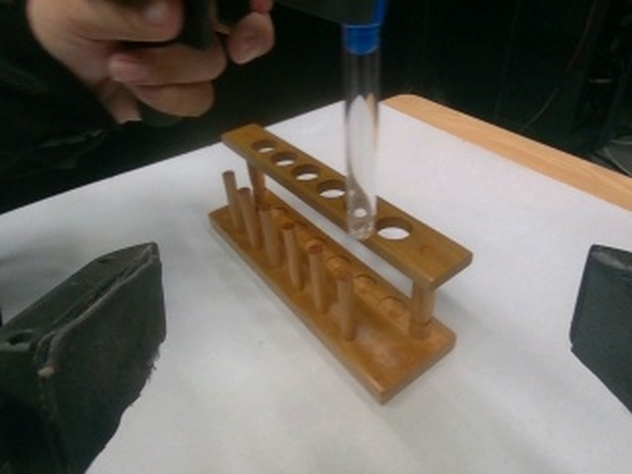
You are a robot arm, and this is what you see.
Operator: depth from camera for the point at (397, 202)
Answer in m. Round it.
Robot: roughly 0.43 m
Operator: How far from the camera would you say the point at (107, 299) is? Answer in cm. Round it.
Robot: roughly 7 cm
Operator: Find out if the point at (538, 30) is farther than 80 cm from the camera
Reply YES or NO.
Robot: YES
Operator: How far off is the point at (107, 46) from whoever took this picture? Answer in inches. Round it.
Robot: roughly 8 in
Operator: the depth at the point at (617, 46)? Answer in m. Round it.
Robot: roughly 1.52 m
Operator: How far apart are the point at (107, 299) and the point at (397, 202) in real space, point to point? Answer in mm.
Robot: roughly 379 mm
